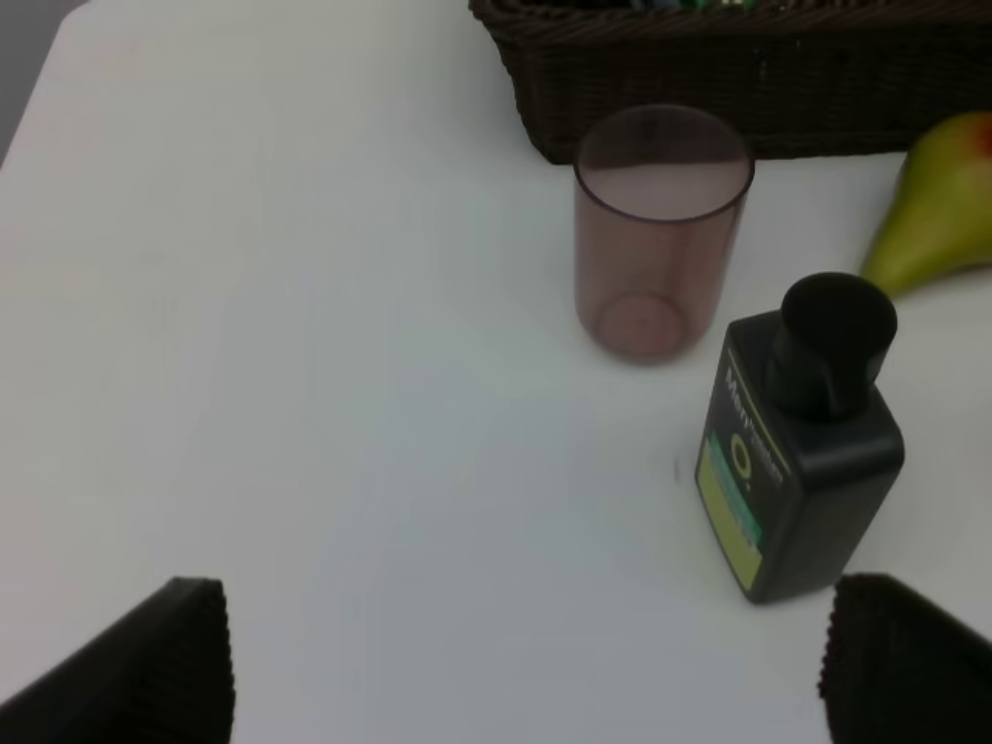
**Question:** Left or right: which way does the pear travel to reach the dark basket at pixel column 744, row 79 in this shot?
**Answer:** left

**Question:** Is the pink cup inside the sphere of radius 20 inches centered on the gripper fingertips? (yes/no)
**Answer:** yes

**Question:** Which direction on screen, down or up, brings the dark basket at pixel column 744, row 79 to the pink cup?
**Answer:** down

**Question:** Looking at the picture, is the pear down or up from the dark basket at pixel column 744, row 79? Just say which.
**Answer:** down

